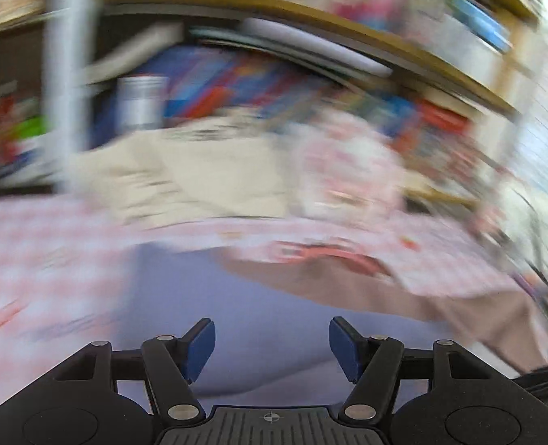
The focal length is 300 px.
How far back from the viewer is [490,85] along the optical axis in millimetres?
496

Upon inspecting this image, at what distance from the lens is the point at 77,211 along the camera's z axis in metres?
0.367

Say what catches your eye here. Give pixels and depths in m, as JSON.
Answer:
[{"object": "white post", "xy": [66, 85], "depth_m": 0.318}, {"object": "bookshelf", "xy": [231, 81], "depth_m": 0.467}, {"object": "brown-pink garment", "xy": [433, 300], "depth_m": 0.356}, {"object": "lavender garment", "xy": [255, 307], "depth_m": 0.287}]

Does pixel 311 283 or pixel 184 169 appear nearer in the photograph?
pixel 311 283

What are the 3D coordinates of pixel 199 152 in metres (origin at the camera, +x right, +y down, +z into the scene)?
(-0.109, -0.105, 0.430)

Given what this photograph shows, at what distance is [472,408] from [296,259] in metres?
0.330

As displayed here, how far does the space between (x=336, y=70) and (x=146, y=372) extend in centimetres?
50.9

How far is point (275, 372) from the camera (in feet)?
0.752

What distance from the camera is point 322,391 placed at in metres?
0.219

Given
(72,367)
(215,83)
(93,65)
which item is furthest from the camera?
(215,83)

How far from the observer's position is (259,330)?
26.4cm

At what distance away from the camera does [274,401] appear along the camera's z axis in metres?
0.205

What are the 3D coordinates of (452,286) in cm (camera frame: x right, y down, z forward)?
(27.8, 9.4, 40.2)

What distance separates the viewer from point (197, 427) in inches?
1.98

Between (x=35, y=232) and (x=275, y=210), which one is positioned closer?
(x=35, y=232)

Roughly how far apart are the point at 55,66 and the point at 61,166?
15.6 cm

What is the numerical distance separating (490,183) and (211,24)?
73.8 centimetres

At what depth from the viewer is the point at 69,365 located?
0.070 meters
